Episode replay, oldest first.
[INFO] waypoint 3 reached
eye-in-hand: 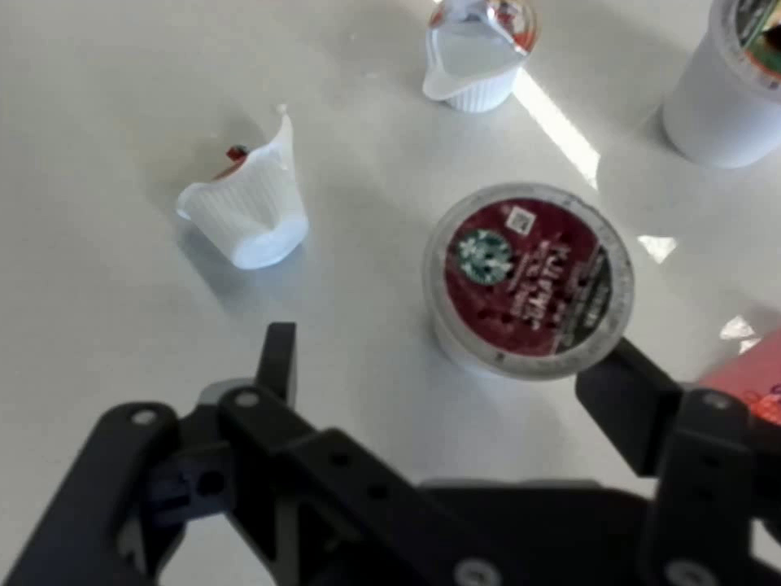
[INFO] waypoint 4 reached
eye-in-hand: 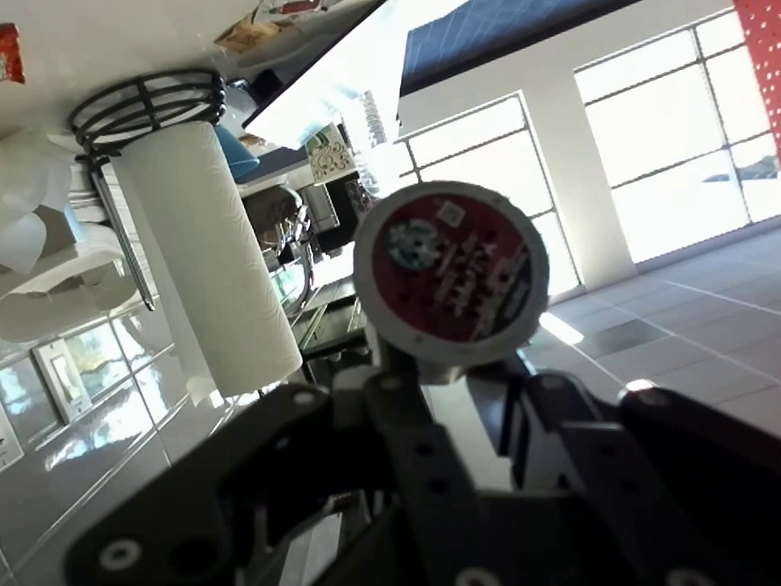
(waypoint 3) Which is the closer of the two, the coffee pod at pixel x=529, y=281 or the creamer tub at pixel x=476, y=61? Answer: the coffee pod
